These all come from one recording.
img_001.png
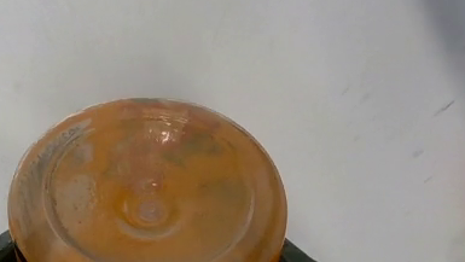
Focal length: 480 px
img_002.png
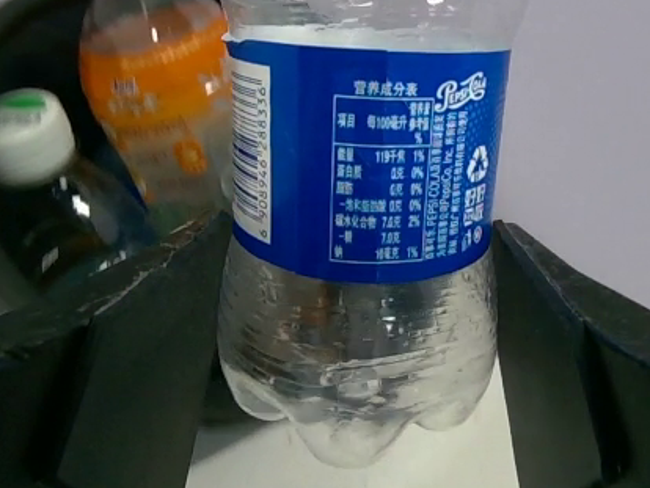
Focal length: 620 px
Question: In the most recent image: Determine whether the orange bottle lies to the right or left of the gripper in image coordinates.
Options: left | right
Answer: left

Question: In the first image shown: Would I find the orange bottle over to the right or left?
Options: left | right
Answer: left

